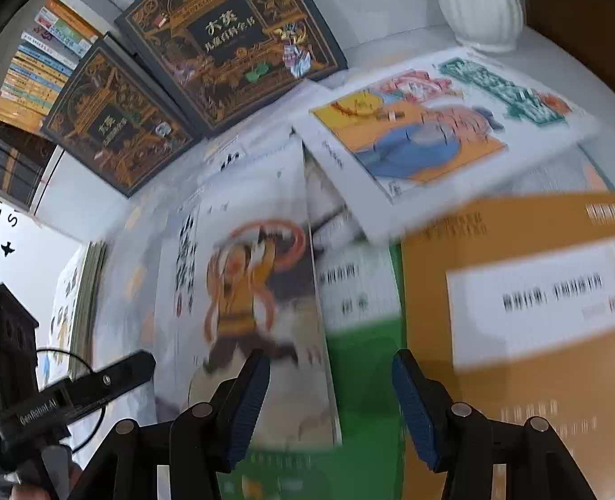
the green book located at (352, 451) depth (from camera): 105 millimeters.
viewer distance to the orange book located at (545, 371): 77 millimeters.
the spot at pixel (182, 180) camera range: 322 millimeters.
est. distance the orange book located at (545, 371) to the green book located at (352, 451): 98 millimeters.
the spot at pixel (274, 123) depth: 258 millimeters.
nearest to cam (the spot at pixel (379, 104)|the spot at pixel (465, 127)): The spot at pixel (465, 127).
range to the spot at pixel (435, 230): 130 millimeters.
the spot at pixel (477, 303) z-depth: 106 millimeters.
